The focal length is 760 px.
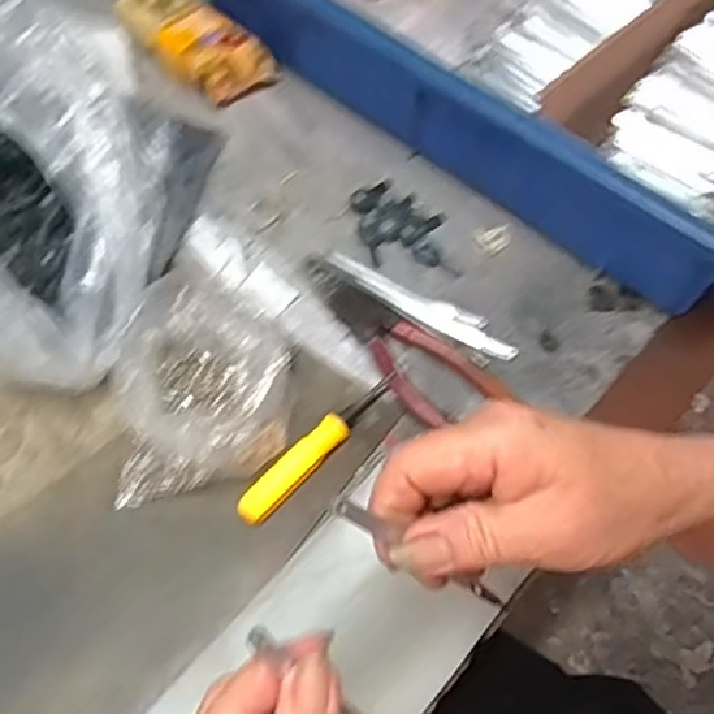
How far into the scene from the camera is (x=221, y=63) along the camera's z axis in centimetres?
52.3

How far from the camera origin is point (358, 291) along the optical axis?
0.465 m

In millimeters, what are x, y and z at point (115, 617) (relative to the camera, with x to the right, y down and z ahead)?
(-116, 124, 346)

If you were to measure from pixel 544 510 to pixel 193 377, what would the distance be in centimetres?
22.5

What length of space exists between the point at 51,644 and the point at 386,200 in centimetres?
32.5

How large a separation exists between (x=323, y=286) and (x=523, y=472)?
0.240 metres

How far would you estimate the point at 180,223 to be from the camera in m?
0.455

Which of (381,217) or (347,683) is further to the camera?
(381,217)

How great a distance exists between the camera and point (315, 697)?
0.234 meters

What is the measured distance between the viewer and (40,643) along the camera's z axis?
337 millimetres

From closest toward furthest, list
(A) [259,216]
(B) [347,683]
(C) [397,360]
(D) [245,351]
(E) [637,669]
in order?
(B) [347,683] → (D) [245,351] → (C) [397,360] → (A) [259,216] → (E) [637,669]

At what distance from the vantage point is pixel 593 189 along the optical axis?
0.435 m

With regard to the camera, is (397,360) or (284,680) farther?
(397,360)

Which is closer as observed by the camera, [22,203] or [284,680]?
[284,680]

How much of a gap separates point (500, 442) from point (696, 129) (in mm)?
353

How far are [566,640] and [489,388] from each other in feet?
2.253

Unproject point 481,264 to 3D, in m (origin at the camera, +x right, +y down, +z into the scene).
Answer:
(0.075, -0.054, 0.482)

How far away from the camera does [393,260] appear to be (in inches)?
18.99

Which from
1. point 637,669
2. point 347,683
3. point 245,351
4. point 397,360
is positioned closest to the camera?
point 347,683

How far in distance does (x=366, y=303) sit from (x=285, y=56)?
20.0cm

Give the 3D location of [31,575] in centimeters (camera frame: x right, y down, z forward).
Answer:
(-15.8, 10.6, 35.2)

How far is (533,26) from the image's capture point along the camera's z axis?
1.837ft

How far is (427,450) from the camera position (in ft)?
0.844
